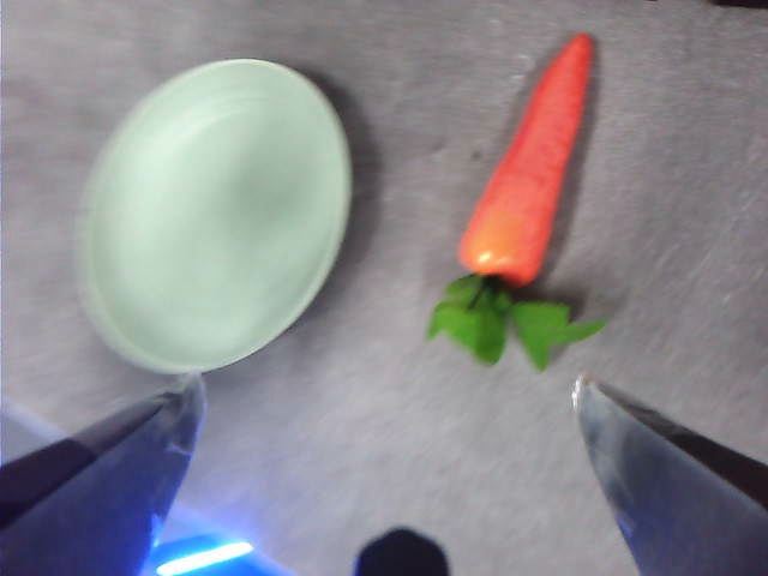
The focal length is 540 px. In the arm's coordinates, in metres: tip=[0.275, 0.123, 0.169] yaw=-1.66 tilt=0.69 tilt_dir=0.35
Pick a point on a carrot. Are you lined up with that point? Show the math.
Carrot: at (505, 240)
Going straight down, the gripper lands at: (493, 408)
Error right in the image ≈ 0.014 m
Error up in the image ≈ 0.077 m
Image right, in the arm's axes = (cos(yaw), sin(yaw)) = (cos(-1.66), sin(-1.66)) = (-0.089, -0.996)
Image up, in the arm's axes = (-sin(yaw), cos(yaw)) = (0.996, -0.089)
Move = error right × image right + error up × image up = 0.014 × (-0.089, -0.996) + 0.077 × (0.996, -0.089) = (0.075, -0.021) m
Target = tip + move = (0.275, 0.123) + (0.075, -0.021) = (0.350, 0.102) m
Distance to move = √(0.075² + (-0.021)²) = 0.078 m
Lined up (within 0.02 m)? 0.078 ≥ 0.02, so no
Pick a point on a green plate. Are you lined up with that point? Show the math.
Green plate: at (217, 195)
Going straight down, the gripper lands at: (493, 408)
Error right in the image ≈ -0.184 m
Error up in the image ≈ 0.143 m
Image right, in the arm's axes = (cos(yaw), sin(yaw)) = (cos(-1.66), sin(-1.66)) = (-0.089, -0.996)
Image up, in the arm's axes = (-sin(yaw), cos(yaw)) = (0.996, -0.089)
Move = error right × image right + error up × image up = -0.184 × (-0.089, -0.996) + 0.143 × (0.996, -0.089) = (0.159, 0.171) m
Target = tip + move = (0.275, 0.123) + (0.159, 0.171) = (0.434, 0.294) m
Distance to move = √(0.159² + 0.171²) = 0.233 m
Lined up (within 0.02 m)? 0.233 ≥ 0.02, so no
